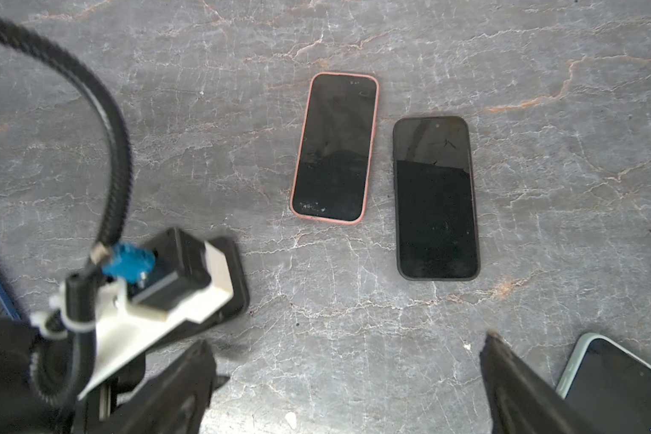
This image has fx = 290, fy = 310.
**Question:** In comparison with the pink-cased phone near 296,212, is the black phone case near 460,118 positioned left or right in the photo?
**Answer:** right

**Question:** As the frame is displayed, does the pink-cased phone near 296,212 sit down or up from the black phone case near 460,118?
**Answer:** down

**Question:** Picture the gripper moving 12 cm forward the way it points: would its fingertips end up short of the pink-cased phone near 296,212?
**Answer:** yes

